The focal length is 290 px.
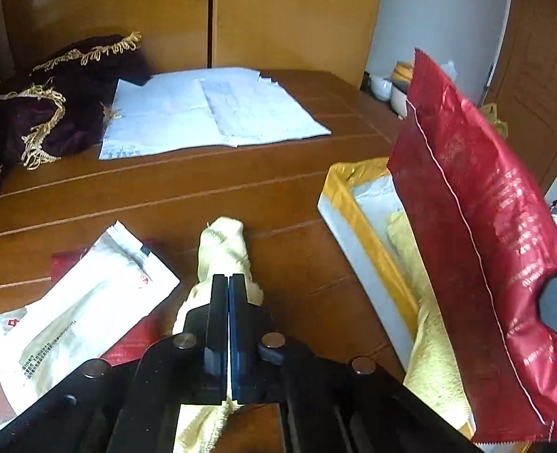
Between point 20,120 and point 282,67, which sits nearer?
point 20,120

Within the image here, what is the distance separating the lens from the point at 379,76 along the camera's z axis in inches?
52.67

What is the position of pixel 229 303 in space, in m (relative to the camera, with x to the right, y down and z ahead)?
(-0.017, 0.028, 0.103)

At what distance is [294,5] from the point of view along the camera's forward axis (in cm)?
46.9

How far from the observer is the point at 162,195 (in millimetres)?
251

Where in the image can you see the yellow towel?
(223, 248)

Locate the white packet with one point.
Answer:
[74,316]

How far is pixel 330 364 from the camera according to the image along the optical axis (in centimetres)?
7.8

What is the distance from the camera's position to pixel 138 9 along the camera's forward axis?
360mm

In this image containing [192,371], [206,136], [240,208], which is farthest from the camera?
[206,136]

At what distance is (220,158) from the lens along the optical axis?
0.303m

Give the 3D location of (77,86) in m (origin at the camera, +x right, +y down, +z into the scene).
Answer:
(-0.256, -0.182, 0.280)

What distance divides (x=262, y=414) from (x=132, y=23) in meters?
0.574

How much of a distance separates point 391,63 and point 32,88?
163.1 cm

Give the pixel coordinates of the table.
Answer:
(155, 199)

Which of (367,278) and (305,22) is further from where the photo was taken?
(305,22)

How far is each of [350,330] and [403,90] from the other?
3.588 feet

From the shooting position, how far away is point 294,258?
0.759ft

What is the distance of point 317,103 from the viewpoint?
0.455 m

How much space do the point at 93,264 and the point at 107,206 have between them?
11.9cm
